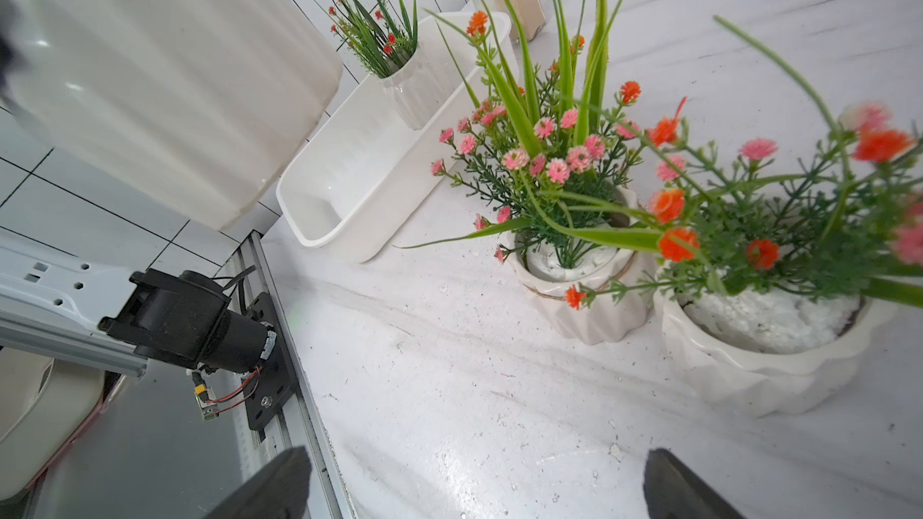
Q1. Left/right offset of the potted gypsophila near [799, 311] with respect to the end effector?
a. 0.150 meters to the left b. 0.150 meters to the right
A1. b

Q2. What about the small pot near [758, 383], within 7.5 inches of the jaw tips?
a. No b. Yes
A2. b

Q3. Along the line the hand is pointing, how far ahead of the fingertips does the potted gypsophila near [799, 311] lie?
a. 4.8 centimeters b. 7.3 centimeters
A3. b

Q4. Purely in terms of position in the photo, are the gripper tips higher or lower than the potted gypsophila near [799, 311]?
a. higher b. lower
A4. b

